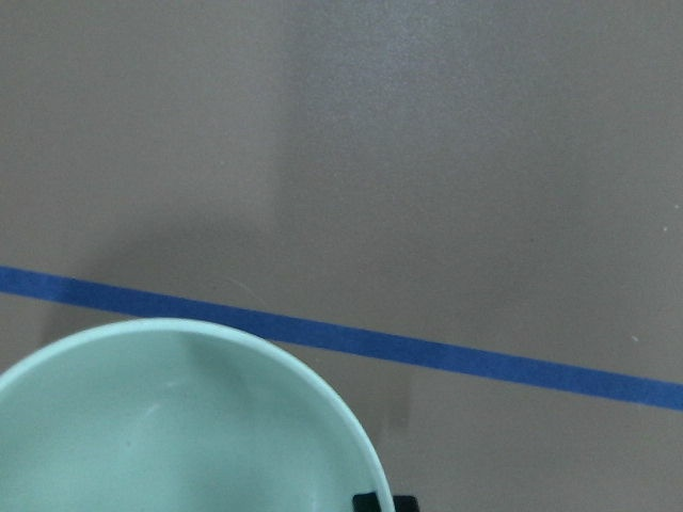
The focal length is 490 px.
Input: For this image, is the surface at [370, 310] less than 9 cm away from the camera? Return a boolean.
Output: False
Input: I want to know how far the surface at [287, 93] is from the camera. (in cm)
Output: About 18.2 cm
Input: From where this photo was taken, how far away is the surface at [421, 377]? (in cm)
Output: About 18.4 cm
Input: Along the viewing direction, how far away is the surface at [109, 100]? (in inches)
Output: About 7.2 in
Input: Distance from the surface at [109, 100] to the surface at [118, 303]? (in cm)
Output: About 7.6 cm
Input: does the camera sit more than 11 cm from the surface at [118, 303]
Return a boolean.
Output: True
